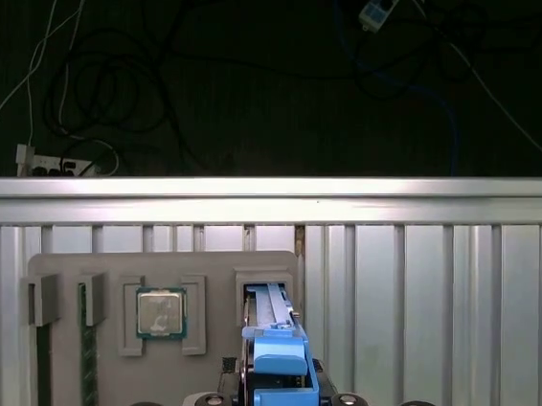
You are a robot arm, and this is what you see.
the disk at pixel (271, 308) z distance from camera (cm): 19.3
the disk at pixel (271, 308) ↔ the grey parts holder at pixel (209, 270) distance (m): 0.106
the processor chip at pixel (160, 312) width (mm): 37
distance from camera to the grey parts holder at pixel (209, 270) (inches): 11.4
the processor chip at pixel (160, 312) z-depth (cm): 27.7
